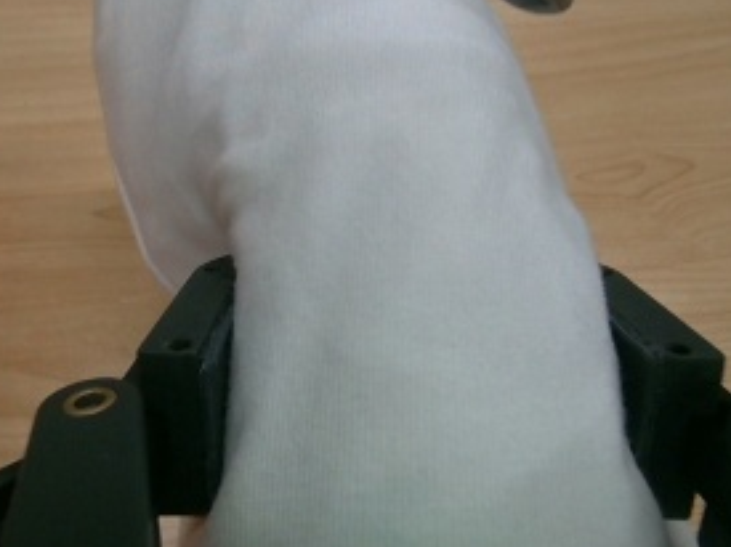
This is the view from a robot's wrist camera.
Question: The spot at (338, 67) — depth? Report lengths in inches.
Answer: 2.9 inches from the camera.

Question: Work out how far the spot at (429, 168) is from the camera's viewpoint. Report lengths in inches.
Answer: Around 2.6 inches.

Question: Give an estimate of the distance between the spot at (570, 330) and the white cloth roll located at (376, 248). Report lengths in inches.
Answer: ~0.9 inches

